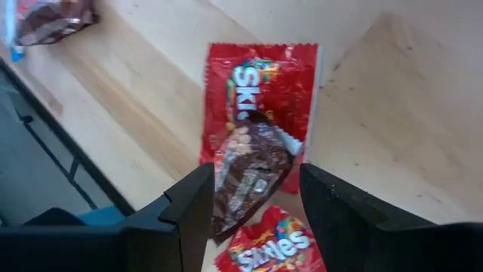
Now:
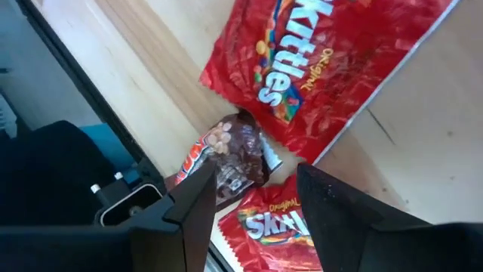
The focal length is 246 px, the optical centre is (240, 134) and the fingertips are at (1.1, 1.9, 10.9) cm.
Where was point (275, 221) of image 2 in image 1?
[261, 253]
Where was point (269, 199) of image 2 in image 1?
[252, 235]
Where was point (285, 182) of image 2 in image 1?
[262, 219]
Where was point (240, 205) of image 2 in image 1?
[230, 243]
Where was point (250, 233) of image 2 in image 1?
[243, 267]
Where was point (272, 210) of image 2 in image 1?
[255, 244]
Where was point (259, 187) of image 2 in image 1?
[244, 227]
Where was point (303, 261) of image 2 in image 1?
out of view
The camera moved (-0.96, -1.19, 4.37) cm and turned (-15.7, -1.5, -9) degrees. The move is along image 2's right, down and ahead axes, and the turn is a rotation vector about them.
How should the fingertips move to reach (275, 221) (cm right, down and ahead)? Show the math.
Same point in image 1: (261, 253)
Lens distortion: small
Corrected for the turn = (261, 253) rotated by (15.7, 1.5, 9) degrees = (253, 180)
Shift in y = 180 - 221 = -41 px
Pixels from centre = 180 - 134 = 46 px
Depth = (focal length * move down - pixels from centre * move ahead) / shift = (246 * (-1.19) - 46 * 4.37) / (-41) = (-292.74 - 201.02) / (-41) = -493.76 / (-41) = 12.0 cm
Right of the camera = (x - centre x) * depth / focal length = (275 - 240) * 12.0 / 246 = 1.7 cm
Down from the camera = (y - centre y) * depth / focal length = (221 - 134) * 12.0 / 246 = 4.2 cm
Offset = (right, down, depth) - fingertips = (1.7, 4.2, 12.0) - (1.1, 1.9, 10.9) = (0.6, 2.3, 1.1) cm
Would the fingertips close on that exact spot? no
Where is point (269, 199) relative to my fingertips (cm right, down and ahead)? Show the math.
Same point in image 1: (252, 235)
Lens distortion: small
Corrected for the turn = (252, 235) rotated by (15.7, 1.5, 9) degrees = (248, 164)
Shift in y = 164 - 199 = -35 px
Pixels from centre = 164 - 134 = 30 px
Depth = (focal length * move down - pixels from centre * move ahead) / shift = (246 * (-1.19) - 30 * 4.37) / (-35) = (-292.74 - 131.1) / (-35) = -423.84 / (-35) = 12.1 cm
Right of the camera = (x - centre x) * depth / focal length = (269 - 240) * 12.1 / 246 = 1.4 cm
Down from the camera = (y - centre y) * depth / focal length = (199 - 134) * 12.1 / 246 = 3.2 cm
Offset = (right, down, depth) - fingertips = (1.4, 3.2, 12.1) - (1.1, 1.9, 10.9) = (0.3, 1.3, 1.2) cm
Would the fingertips close on that exact spot? maybe
